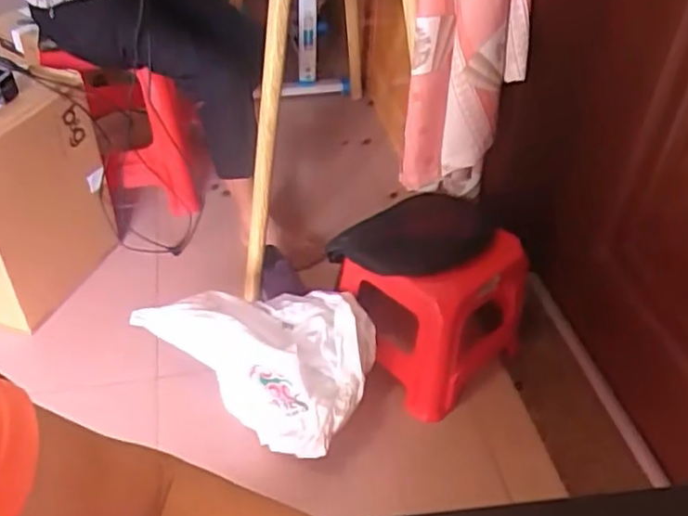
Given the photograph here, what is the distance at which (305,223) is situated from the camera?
1795 mm

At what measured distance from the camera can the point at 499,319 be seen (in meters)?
1.332

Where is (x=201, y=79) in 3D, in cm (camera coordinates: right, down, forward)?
(-30.4, -38.1, 143.0)

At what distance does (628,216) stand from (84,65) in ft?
3.865

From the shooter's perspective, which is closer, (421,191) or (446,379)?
(446,379)

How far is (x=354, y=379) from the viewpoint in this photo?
3.912 feet

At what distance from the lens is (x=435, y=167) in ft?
4.439

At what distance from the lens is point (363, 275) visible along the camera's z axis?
1280 millimetres

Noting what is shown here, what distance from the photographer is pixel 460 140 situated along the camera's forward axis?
1.235 metres

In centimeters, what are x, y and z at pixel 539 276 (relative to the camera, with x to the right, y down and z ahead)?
(40.8, 3.9, 147.1)

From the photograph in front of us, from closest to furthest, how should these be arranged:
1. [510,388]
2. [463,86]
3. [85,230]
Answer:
[463,86], [510,388], [85,230]

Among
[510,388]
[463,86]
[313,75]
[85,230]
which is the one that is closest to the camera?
[463,86]

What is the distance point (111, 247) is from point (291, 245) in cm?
43.4

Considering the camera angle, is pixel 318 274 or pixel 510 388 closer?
pixel 510 388

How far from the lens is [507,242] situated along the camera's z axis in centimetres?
122.7

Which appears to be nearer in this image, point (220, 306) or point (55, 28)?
point (220, 306)

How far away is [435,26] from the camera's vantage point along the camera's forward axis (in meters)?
1.191

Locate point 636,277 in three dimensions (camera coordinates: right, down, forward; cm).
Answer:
(54.0, 3.8, 132.0)

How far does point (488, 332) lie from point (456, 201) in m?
0.278

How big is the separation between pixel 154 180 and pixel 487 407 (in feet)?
3.231

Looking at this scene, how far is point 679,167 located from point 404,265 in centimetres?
46.7

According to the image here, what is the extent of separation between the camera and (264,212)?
146.8 centimetres

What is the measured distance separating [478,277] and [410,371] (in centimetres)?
22.7
